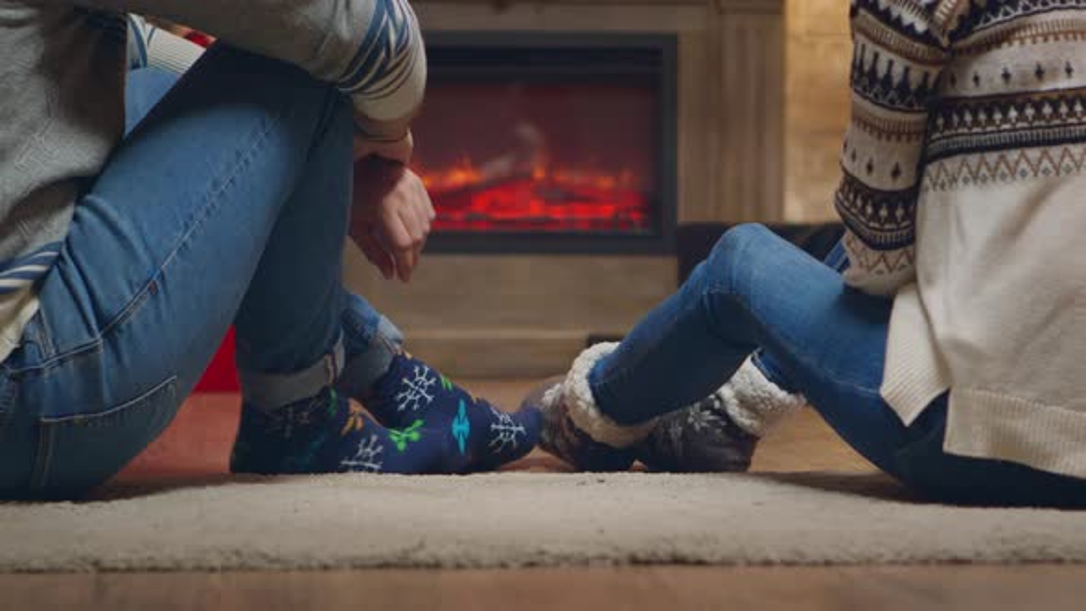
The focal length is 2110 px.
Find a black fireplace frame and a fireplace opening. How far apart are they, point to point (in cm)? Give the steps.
Black fireplace frame: at (542, 74), depth ≈ 439.5 cm
Fireplace opening: at (549, 142), depth ≈ 445.4 cm
Difference across the image ≈ 13.8 cm
Depth difference = 445.4 - 439.5 = 5.9 cm
Total distance = sqrt(difference across the image^2 + depth difference^2) = sqrt(13.8^2 + 5.9^2) = 15.0 cm
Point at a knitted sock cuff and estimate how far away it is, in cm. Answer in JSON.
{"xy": [589, 405], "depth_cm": 251.1}
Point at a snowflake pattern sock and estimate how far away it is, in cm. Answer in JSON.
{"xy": [335, 440], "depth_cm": 241.6}
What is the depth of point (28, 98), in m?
2.07
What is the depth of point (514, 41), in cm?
433.8
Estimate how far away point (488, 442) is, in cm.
257.9
